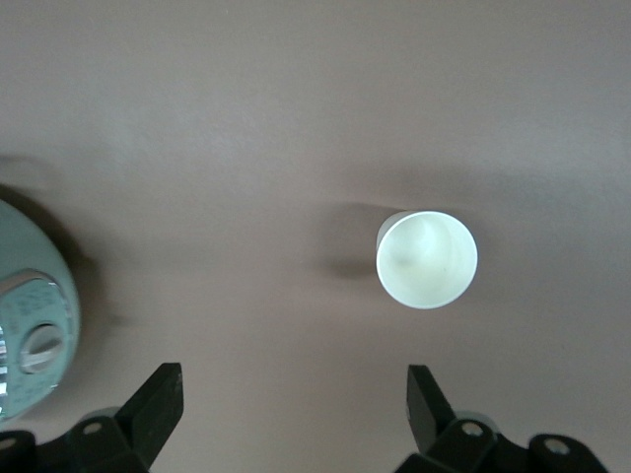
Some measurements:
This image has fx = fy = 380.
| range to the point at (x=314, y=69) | 34.5cm |
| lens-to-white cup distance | 37.1cm |
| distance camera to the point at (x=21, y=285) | 30.7cm |
